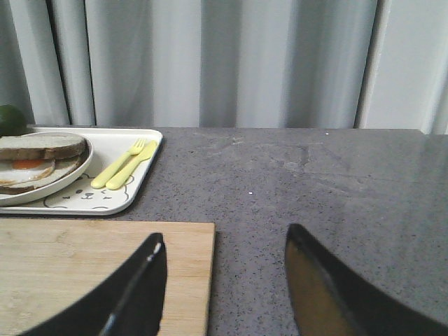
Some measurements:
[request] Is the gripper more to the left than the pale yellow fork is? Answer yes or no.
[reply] No.
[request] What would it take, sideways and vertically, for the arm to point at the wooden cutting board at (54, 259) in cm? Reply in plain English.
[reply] Translate 17.7 centimetres left and 15.1 centimetres down.
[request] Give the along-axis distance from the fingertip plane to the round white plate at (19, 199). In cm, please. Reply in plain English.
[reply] The round white plate is 30.5 centimetres ahead.
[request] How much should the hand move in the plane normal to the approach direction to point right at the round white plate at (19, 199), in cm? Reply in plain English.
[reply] Move the gripper 26.8 centimetres left and 13.5 centimetres down.
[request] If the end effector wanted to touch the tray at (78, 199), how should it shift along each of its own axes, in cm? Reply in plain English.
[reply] In the tool frame, the offset from the fingertips to the tray at (78, 199) is 20.3 centimetres left, 14.8 centimetres down and 33.1 centimetres forward.
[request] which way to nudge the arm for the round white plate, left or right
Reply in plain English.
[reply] I'd say left.
